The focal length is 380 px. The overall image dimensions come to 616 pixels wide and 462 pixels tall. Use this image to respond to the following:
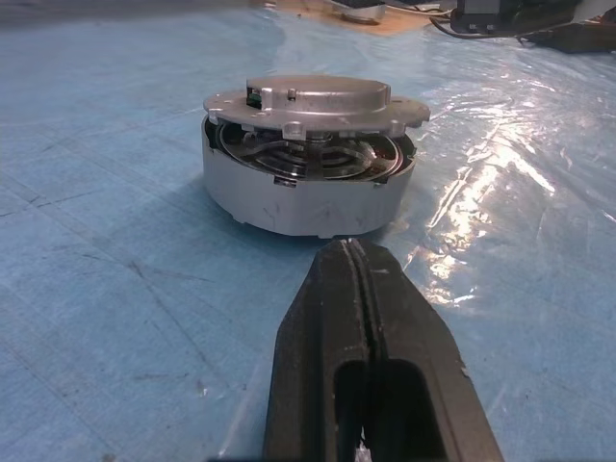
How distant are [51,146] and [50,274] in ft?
0.338

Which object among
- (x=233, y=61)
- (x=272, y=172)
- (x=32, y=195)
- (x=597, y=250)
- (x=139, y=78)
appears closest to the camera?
(x=272, y=172)

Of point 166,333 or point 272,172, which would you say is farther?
point 272,172

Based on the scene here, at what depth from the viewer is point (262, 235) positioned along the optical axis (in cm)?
16.0

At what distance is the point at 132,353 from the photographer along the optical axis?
0.107m

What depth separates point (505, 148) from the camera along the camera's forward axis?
0.276 metres

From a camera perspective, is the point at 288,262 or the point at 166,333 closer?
the point at 166,333

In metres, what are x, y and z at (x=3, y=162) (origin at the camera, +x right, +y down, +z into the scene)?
(-0.146, -0.033, 0.179)

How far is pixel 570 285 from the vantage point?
6.36 inches

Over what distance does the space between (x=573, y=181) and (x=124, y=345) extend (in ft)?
0.921

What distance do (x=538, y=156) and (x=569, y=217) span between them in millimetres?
81

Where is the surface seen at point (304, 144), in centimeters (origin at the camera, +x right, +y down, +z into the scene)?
(-0.1, -3.3, 14.5)

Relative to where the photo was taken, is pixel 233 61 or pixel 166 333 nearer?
pixel 166 333

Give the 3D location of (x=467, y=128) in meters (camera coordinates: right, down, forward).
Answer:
(0.127, -0.082, 0.301)

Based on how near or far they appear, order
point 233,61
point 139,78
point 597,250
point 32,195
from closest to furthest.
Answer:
point 32,195, point 597,250, point 139,78, point 233,61

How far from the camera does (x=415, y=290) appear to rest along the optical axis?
0.074 m

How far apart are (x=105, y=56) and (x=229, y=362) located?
0.341 metres

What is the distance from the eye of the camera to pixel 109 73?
0.300 metres

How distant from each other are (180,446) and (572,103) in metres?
0.498

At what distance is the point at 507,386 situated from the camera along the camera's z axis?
0.116 m

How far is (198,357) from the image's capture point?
0.109 metres

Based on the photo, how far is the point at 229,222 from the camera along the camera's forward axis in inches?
6.42

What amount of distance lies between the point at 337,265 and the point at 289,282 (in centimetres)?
6.0
